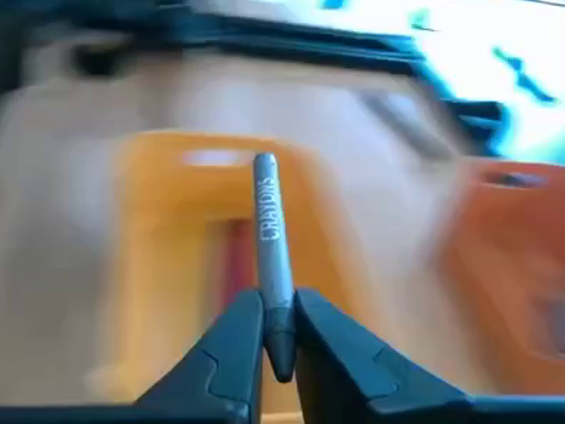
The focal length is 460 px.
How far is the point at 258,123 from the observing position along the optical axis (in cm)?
48.6

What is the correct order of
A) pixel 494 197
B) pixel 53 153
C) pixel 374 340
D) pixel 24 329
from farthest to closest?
pixel 494 197, pixel 53 153, pixel 24 329, pixel 374 340

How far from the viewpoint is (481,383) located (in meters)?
0.340

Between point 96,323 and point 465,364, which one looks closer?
point 96,323

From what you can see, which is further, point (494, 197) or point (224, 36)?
point (224, 36)

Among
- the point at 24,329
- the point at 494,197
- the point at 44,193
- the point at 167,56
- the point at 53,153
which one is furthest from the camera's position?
the point at 167,56

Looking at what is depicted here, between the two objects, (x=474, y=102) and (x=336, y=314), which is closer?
(x=336, y=314)

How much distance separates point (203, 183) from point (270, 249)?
0.247m

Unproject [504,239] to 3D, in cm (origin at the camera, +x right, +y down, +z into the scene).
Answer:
(20.6, 2.6, 45.2)

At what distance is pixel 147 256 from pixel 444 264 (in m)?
0.253

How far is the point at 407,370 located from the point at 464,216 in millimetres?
349

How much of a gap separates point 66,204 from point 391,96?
42.1cm

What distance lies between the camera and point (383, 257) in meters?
0.401

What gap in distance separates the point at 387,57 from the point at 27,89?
0.448 m

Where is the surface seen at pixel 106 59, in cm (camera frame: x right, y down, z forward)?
(-19.1, -16.5, 48.9)

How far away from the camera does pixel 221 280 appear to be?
13.15 inches

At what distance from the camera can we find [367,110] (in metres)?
0.561

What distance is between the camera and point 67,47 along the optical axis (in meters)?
0.485

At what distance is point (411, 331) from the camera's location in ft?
1.162

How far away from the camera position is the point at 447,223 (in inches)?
16.38

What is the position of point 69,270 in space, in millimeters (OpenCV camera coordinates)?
(-148, 40, 305)

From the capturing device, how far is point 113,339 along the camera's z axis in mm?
281

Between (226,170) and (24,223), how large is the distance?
0.502 ft
